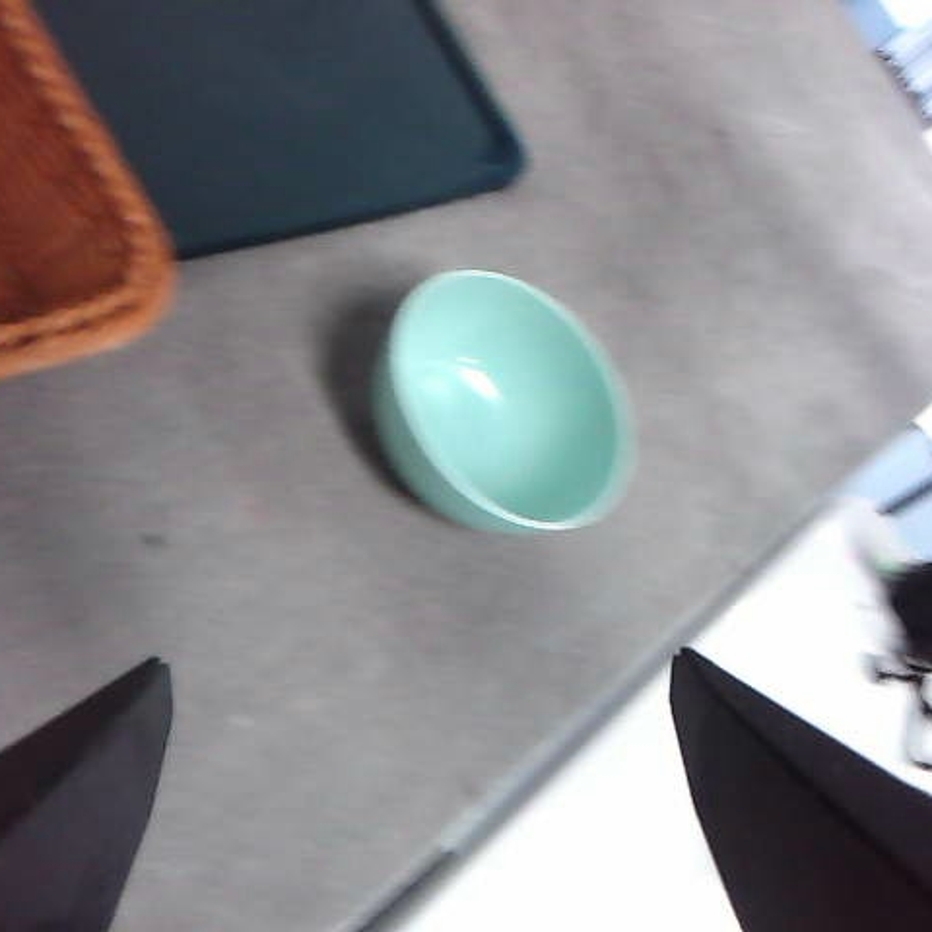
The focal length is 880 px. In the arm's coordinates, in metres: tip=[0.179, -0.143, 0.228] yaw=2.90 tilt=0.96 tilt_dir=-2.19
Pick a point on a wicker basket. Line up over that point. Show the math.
Wicker basket: at (32, 261)
Where the gripper would land: (125, 840)
Offset right in the picture ≈ -0.070 m
Offset up in the picture ≈ 0.189 m
Picture right, in the arm's axes = (cos(yaw), sin(yaw)) = (cos(2.90), sin(2.90)) = (-0.971, 0.239)
Picture up, in the arm's axes = (-sin(yaw), cos(yaw)) = (-0.239, -0.971)
Move = offset right * picture right + offset up * picture up = -0.070 * (-0.971, 0.239) + 0.189 * (-0.239, -0.971) = (0.023, -0.200) m
Target = tip + move = (0.179, -0.143) + (0.023, -0.200) = (0.202, -0.343) m
Length of the move = sqrt(0.023^2 + (-0.200)^2) = 0.201 m
Already lined up (within 0.02 m)? 0.201 >= 0.02, so no
